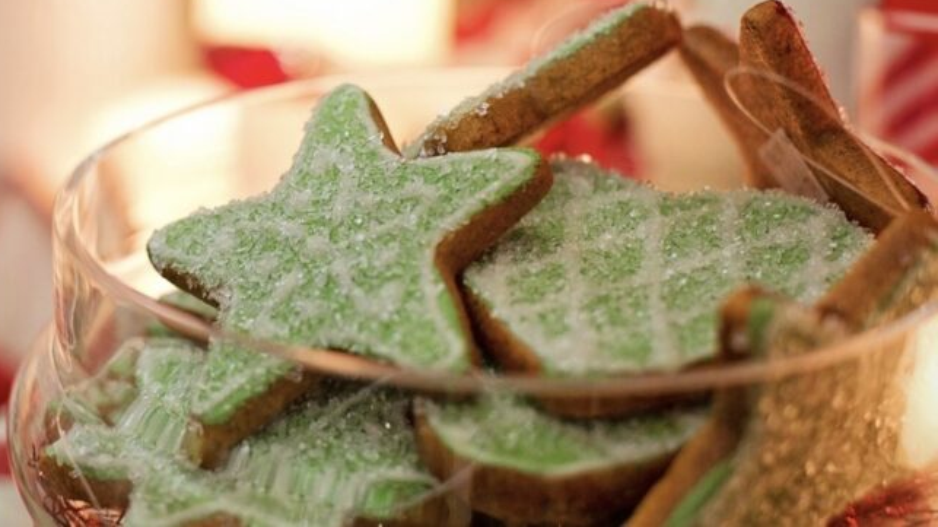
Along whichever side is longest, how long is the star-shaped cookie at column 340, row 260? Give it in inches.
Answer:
2.7 in.
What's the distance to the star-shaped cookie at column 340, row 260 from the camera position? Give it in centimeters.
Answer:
35.2 cm.
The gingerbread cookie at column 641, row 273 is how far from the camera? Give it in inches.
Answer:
13.8 in.
